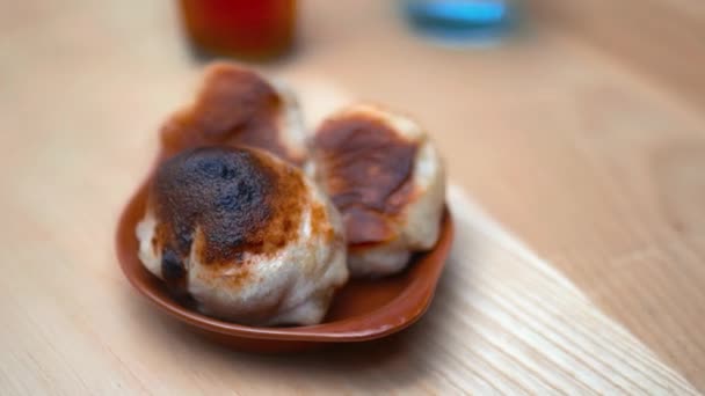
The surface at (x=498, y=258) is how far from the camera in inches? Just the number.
17.2
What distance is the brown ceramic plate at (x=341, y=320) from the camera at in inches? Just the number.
15.7
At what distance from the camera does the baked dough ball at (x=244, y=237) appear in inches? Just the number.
14.7
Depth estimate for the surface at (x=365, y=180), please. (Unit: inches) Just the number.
16.5
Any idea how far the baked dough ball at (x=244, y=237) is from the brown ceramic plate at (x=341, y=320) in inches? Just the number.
1.9
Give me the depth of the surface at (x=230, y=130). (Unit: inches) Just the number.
17.0
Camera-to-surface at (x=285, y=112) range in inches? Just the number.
17.3
